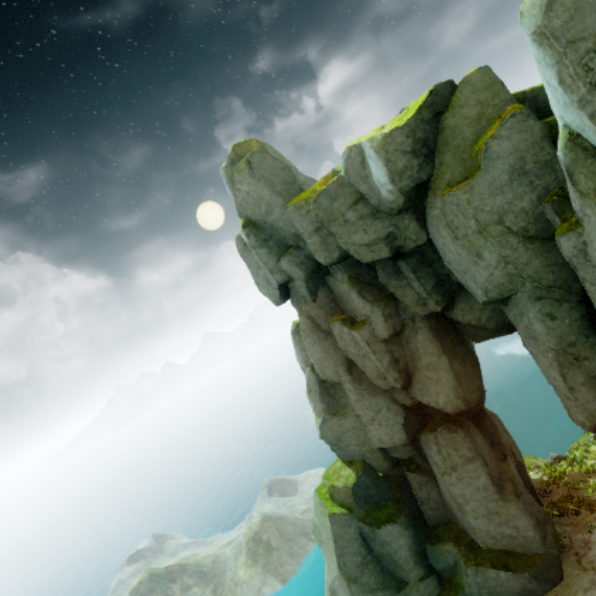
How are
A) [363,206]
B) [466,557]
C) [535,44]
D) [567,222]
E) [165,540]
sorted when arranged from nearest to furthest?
[535,44], [567,222], [363,206], [466,557], [165,540]

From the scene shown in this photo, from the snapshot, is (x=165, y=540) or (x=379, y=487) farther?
(x=165, y=540)

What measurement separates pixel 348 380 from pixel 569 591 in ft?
34.9

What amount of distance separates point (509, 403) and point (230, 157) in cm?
7148

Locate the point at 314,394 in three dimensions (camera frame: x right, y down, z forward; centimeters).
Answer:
(74, 422, 1896)

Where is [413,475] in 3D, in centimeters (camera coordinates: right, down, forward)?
(497, 764, 1843)

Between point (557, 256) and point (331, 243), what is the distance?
7.06 meters

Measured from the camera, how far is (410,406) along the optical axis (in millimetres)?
16986

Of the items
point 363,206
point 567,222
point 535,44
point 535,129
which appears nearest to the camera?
point 535,44

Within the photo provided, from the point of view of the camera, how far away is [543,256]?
9.83 metres

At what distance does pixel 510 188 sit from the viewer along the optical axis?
10177 mm

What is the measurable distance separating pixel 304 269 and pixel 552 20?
1110cm

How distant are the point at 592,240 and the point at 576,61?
291 centimetres

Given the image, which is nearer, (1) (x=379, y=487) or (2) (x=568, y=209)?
(2) (x=568, y=209)

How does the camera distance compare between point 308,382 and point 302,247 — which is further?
point 308,382

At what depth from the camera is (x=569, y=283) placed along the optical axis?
31.6 ft

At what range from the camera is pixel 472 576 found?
15.7 metres

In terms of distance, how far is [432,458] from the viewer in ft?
56.3

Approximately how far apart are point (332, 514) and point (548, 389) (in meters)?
66.4

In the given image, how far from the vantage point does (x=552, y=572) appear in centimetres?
1497

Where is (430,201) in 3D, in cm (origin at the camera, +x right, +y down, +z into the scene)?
(320, -225, 1110)

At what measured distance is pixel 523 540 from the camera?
15.6 meters

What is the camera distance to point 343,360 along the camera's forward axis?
17800 millimetres
